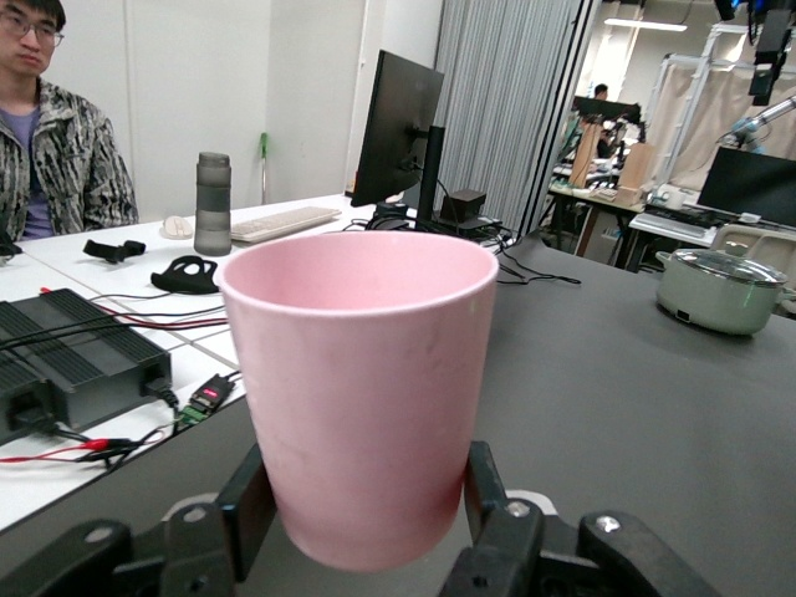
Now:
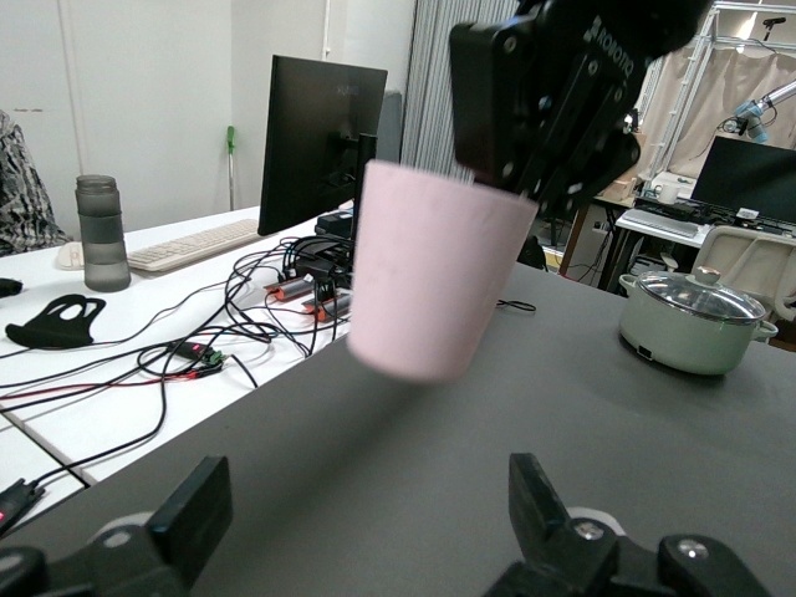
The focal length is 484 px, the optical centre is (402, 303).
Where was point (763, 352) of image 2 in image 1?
[781, 322]
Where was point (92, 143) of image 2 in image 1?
[144, 143]
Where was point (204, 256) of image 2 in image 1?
[288, 232]
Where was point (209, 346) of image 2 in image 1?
hidden
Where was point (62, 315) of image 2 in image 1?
[186, 270]
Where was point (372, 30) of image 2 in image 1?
[403, 45]
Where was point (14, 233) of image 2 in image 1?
[102, 214]
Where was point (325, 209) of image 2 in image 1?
[395, 192]
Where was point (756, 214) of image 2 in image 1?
[758, 218]
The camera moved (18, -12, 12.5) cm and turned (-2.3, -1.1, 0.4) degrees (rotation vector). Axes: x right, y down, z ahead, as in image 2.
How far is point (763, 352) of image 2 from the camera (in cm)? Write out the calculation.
In image 1: (781, 322)
Lens distortion: small
Corrected for the turn = (781, 322) rotated by (2.3, 1.1, -0.4) degrees = (796, 300)
Parallax in y = 300 − 352 = -52 px
Pixels from centre = 300 − 303 = -3 px
Depth = (focal length × move down − pixels from centre × move ahead) / parallax = (484 × (-12) − (-3) × 12.5) / (-52) = (-5808 − (-37.5)) / (-52) = -5770.5 / (-52) = 111.0 cm
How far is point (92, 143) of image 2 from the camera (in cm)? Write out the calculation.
In image 1: (144, 143)
Lens distortion: small
Corrected for the turn = (144, 143) rotated by (2.3, 1.1, -0.4) degrees = (151, 125)
Parallax in x = 151 − 92 = 59 px
Pixels from centre = 151 − 402 = -251 px
Depth = (focal length × move right − pixels from centre × move ahead) / parallax = (484 × 18 − (-251) × 12.5) / 59 = (8712 − (-3137.5)) / 59 = 11849.5 / 59 = 200.8 cm
